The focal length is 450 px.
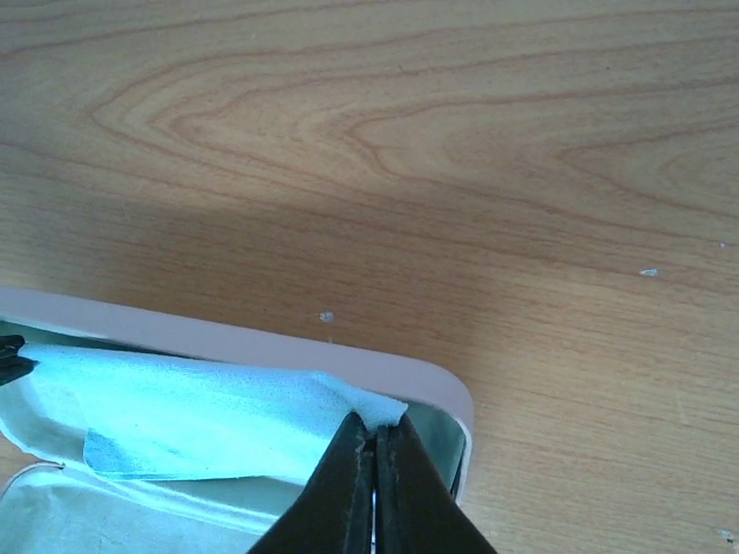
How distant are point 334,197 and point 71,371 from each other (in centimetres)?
9.9

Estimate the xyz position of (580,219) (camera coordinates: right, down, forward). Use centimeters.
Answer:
(6.5, -1.7, 13.8)

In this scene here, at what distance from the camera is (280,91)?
154 millimetres

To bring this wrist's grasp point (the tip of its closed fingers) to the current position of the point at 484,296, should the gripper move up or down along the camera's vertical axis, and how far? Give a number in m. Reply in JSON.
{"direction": "up", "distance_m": 0.026}

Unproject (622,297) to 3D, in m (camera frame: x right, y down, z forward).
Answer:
(0.078, 0.007, 0.137)

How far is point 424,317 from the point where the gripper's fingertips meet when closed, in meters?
0.06

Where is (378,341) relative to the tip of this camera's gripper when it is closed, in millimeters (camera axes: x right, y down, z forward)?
(2, -10, 58)

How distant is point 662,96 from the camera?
0.431 ft

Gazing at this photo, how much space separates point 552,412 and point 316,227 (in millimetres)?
98

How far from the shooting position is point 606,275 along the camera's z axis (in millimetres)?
138

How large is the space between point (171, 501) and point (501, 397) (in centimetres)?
12.1

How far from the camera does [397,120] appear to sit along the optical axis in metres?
0.15

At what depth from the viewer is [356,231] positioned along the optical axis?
5.98 inches

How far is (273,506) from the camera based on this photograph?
0.486ft

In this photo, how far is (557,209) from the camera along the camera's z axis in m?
0.14

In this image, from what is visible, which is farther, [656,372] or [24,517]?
[24,517]

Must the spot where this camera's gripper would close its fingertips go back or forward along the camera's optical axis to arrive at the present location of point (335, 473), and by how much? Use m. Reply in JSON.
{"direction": "back", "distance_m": 0.029}

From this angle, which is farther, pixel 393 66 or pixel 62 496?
pixel 62 496

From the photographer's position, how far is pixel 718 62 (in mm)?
128

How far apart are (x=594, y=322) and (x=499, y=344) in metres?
0.03

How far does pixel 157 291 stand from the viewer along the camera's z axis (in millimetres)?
168

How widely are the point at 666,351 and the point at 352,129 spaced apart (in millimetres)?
120

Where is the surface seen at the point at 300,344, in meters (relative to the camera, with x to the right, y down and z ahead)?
(-0.019, 0.019, 0.124)

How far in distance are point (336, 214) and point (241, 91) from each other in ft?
0.18
